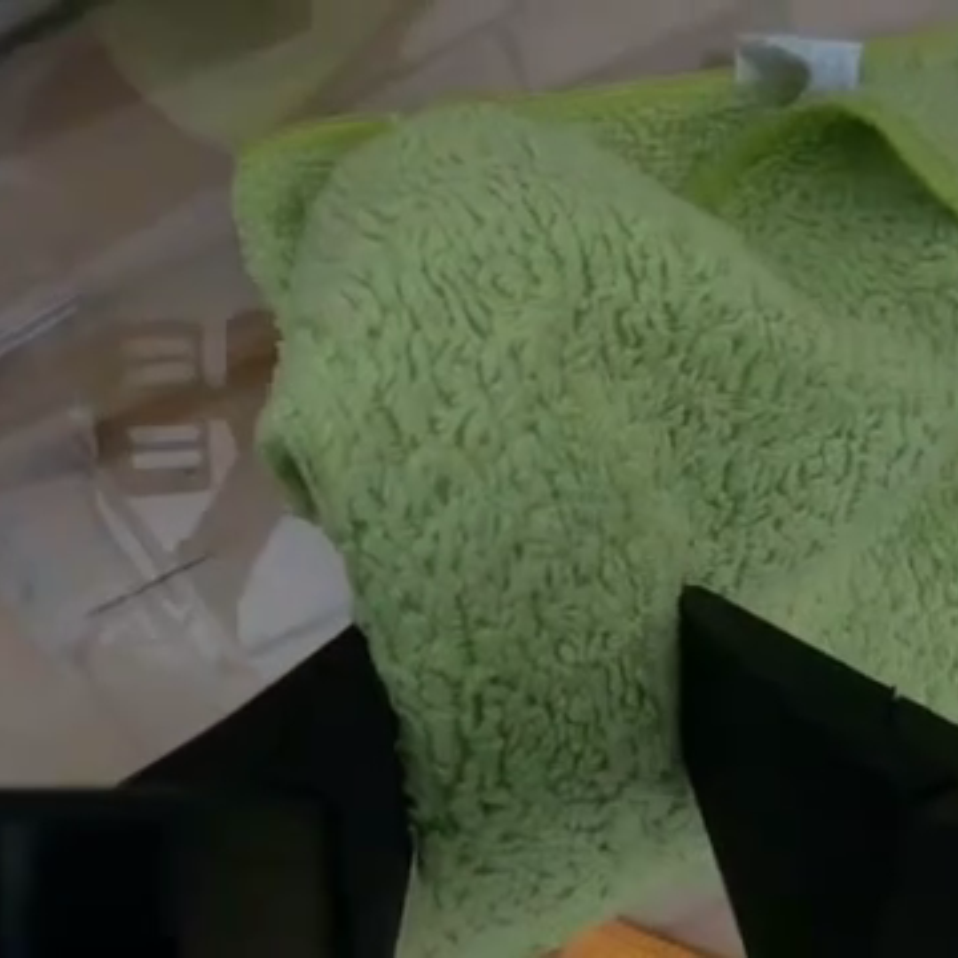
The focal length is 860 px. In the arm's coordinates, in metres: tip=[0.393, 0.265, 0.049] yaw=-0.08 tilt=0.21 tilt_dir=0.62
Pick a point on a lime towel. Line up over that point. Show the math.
Lime towel: pixel (698, 456)
Spot straight below the gripper: (568, 638)
Gap right in the image ~ 0.017 m
Gap up in the image ~ 0.022 m
Image right, in the arm's axes = (cos(yaw), sin(yaw)) = (cos(-0.08), sin(-0.08)) = (0.997, -0.080)
Image up, in the arm's axes = (-sin(yaw), cos(yaw)) = (0.080, 0.997)
Move = gap right * image right + gap up * image up = 0.017 * (0.997, -0.080) + 0.022 * (0.080, 0.997) = (0.019, 0.021) m
Goal = tip + move = (0.393, 0.265) + (0.019, 0.021) = (0.412, 0.286) m
Length of the move = sqrt(0.019**2 + 0.021**2) = 0.028 m
Lined up already (within 0.02 m)? 0.028 >= 0.02, so no
